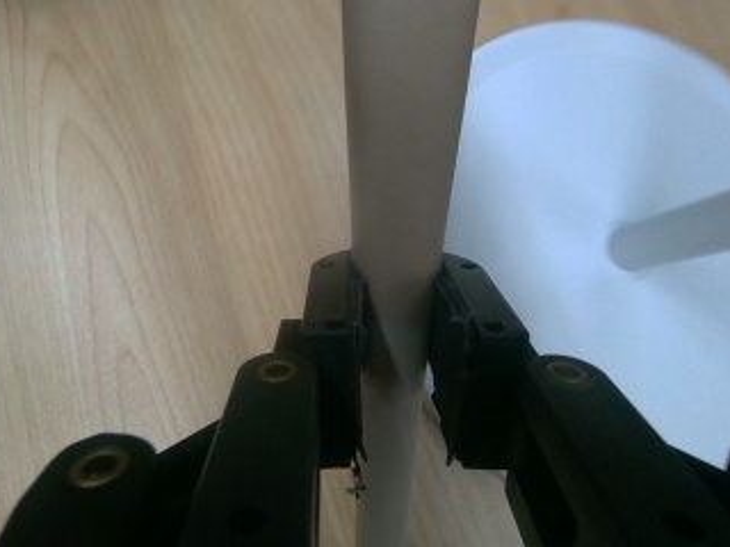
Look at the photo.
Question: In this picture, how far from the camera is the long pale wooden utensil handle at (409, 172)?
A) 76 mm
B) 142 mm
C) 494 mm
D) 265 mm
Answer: A)

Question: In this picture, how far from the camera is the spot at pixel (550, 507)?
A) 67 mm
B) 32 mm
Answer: A)

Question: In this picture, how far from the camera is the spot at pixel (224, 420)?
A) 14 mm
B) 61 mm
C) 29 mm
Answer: B)

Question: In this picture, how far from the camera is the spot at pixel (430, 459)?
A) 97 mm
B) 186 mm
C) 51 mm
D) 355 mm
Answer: B)

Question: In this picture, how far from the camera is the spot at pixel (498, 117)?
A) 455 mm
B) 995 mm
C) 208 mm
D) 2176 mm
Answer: C)

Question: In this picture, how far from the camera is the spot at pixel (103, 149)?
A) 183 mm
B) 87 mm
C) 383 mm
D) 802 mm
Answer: A)

